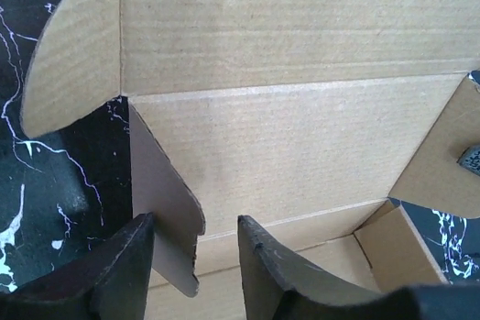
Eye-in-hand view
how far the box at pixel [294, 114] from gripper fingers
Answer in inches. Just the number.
2.5
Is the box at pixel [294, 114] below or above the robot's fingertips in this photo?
above
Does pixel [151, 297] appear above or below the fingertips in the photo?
below
